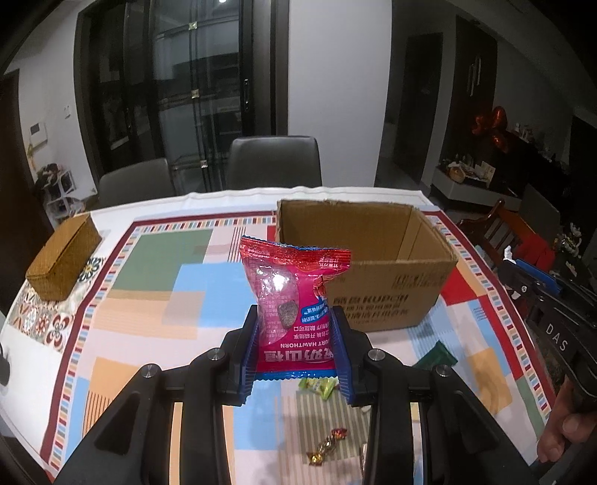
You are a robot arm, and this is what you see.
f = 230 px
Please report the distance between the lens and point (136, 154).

133.0cm

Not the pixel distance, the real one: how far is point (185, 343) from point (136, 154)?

171.9cm

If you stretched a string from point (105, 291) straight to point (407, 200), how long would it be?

88.9cm

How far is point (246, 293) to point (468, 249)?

57.0cm

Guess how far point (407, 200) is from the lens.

68.4cm

